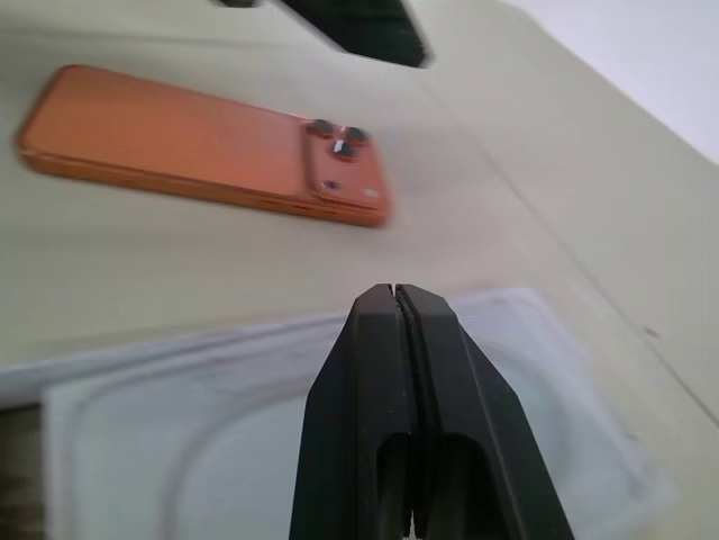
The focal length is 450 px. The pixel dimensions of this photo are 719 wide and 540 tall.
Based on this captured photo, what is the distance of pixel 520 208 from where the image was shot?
289 mm

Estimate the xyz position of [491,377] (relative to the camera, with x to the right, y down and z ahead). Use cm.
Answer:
(2.1, 1.6, 6.8)

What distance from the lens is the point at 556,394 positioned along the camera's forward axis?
0.186m

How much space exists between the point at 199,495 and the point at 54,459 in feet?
0.124

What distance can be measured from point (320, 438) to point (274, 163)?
0.593ft

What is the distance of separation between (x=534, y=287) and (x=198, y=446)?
7.15 inches

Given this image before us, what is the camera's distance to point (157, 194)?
192 millimetres

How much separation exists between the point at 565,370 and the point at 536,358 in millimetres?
15

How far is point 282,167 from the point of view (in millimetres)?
221

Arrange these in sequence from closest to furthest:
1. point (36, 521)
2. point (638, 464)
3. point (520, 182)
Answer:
point (36, 521), point (638, 464), point (520, 182)

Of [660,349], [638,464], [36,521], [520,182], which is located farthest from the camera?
[520,182]

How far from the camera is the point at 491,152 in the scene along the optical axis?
1.088ft

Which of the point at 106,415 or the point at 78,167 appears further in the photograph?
the point at 78,167

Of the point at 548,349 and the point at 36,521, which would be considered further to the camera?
the point at 548,349

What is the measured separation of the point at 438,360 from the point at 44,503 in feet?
0.345

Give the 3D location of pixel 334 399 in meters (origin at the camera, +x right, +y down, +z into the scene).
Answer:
(-0.003, 0.019, 0.064)

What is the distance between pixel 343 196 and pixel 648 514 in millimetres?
178

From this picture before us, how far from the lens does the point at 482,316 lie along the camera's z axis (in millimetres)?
204

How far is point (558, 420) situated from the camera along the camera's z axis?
17.7 cm

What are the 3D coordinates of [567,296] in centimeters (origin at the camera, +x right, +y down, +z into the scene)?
(11.6, 1.4, 23.8)

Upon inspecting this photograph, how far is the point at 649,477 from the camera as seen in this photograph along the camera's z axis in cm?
17.1

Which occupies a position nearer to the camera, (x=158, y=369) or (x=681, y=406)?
(x=158, y=369)

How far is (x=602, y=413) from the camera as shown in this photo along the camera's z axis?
0.187 meters
